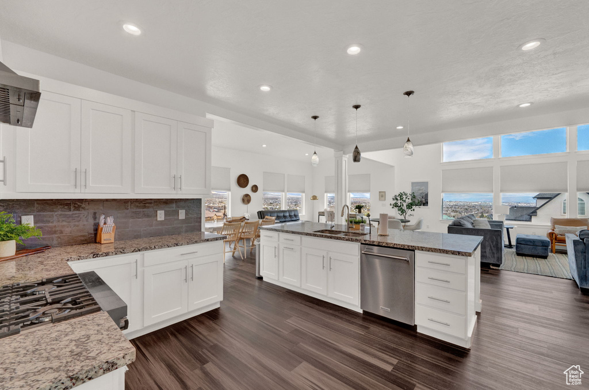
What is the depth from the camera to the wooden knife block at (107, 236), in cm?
260.5
